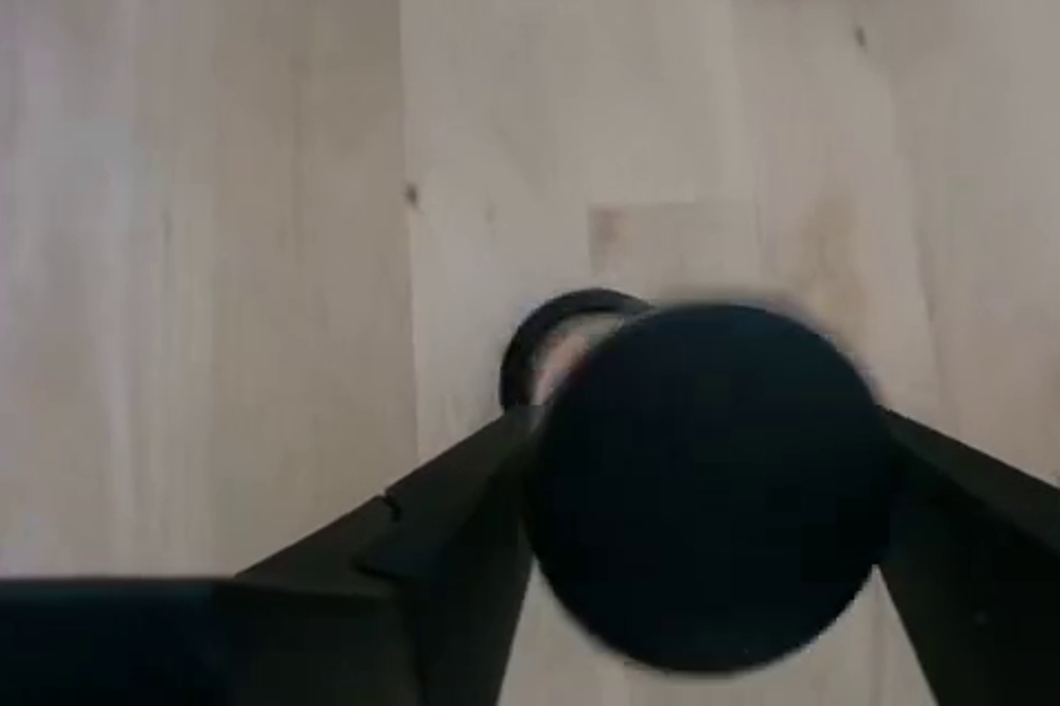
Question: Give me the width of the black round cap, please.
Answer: 3.8 centimetres

